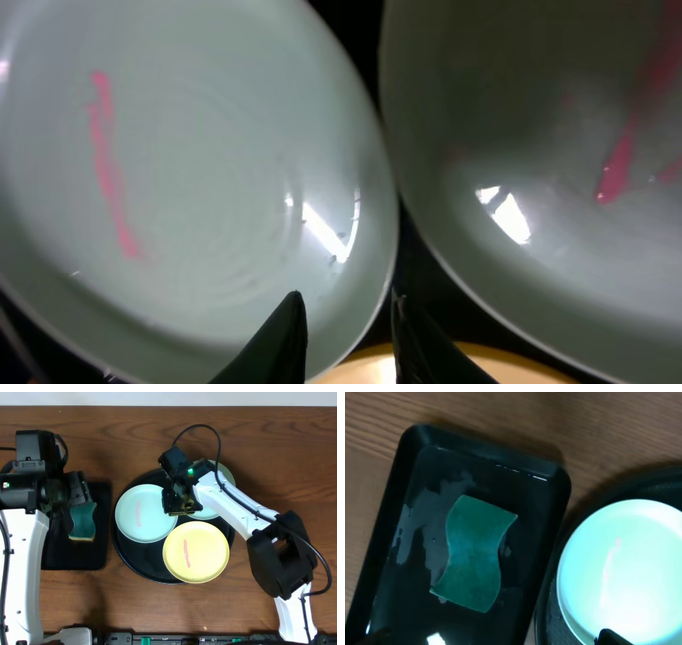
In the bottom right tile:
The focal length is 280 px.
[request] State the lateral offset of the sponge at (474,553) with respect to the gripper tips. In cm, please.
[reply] 2.3 left
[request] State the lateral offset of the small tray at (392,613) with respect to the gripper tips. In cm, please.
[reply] 12.3 left
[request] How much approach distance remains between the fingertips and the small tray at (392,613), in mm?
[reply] 187
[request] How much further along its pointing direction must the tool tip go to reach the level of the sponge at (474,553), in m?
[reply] 0.192
